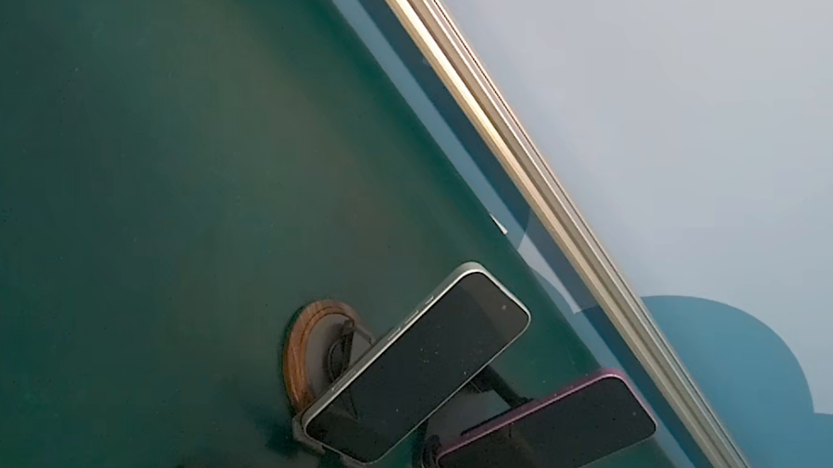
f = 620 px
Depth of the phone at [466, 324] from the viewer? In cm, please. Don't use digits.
thirty-six centimetres
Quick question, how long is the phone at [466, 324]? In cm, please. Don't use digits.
fifteen centimetres
